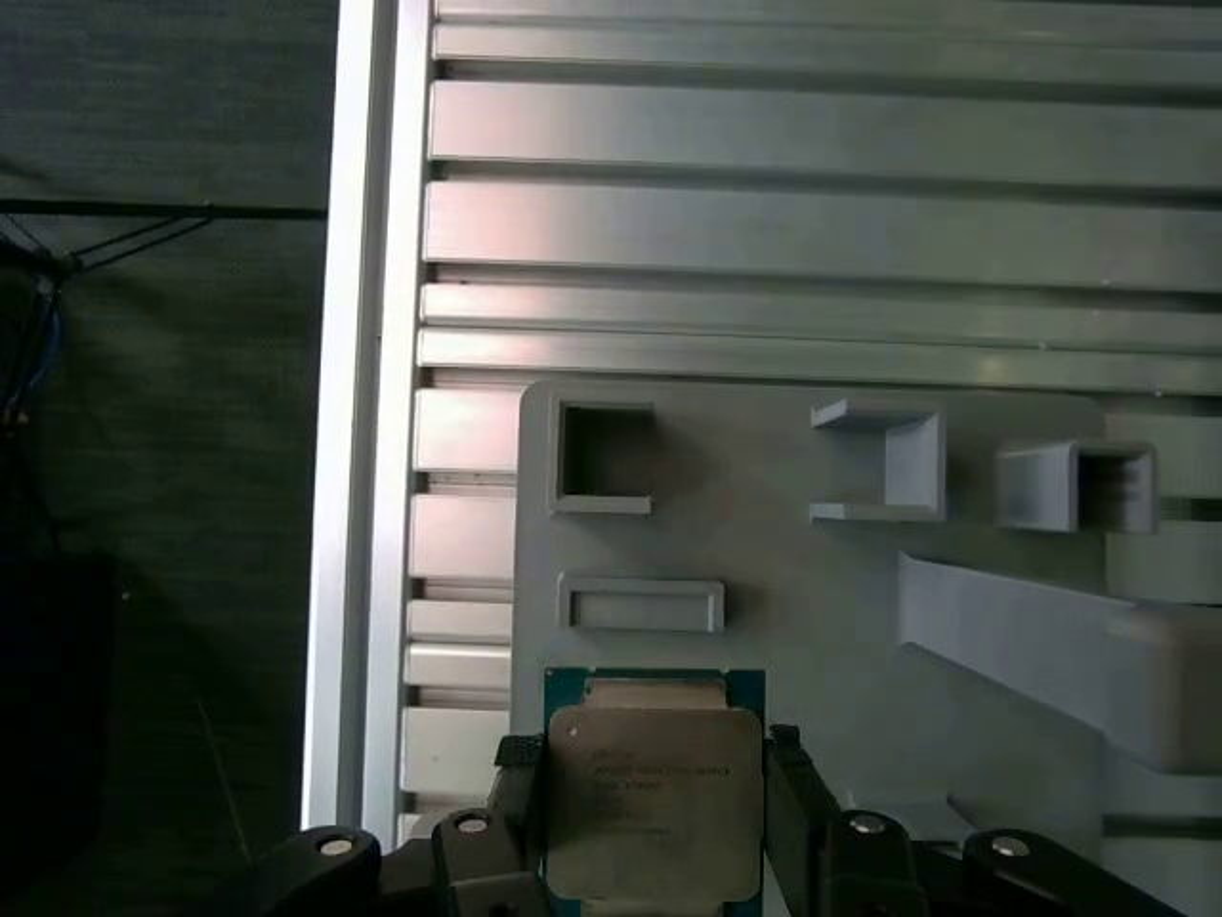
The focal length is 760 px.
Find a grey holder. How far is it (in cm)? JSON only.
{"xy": [1072, 486], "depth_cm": 23.9}
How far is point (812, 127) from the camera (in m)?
0.290
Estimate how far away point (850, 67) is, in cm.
29.1
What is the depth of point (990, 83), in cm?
29.1
